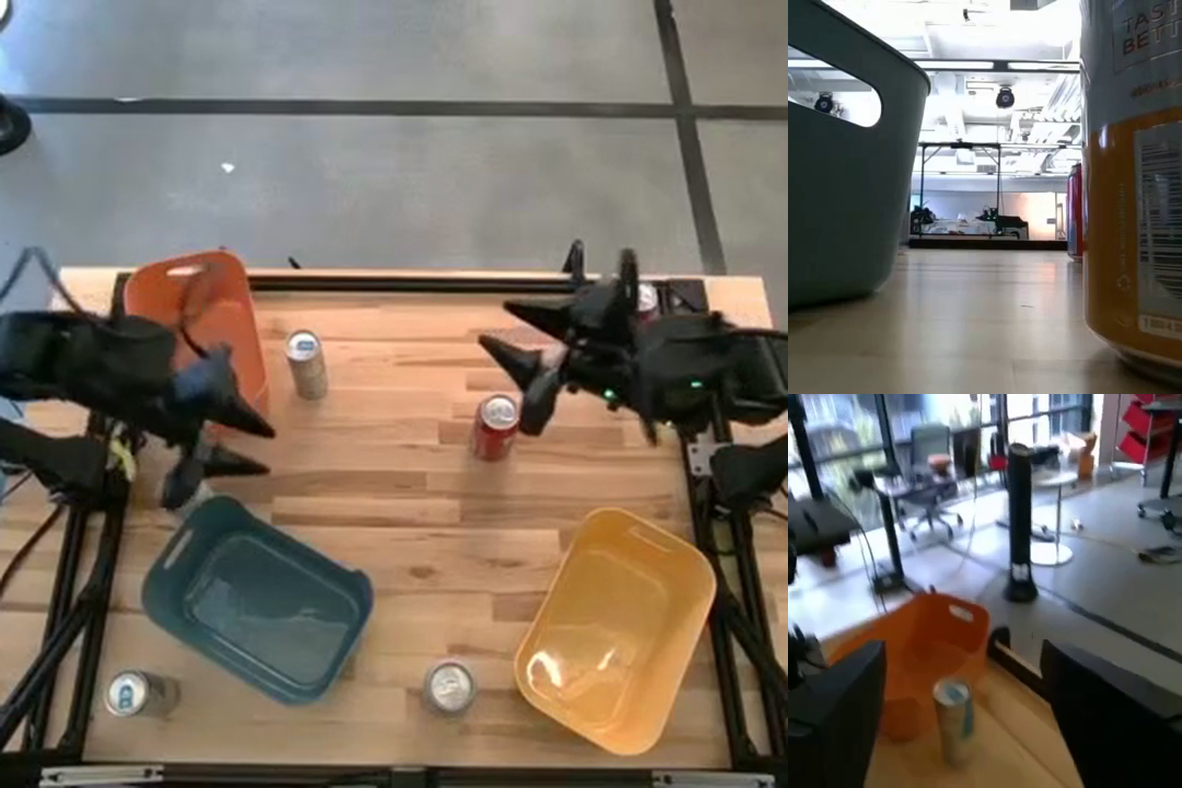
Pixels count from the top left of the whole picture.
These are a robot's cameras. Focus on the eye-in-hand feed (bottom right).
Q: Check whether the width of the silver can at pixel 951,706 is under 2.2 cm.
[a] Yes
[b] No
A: b
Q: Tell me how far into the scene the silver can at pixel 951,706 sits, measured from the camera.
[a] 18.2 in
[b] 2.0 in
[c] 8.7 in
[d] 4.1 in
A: a
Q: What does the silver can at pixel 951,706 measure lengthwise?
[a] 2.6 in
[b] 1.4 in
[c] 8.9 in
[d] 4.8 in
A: d
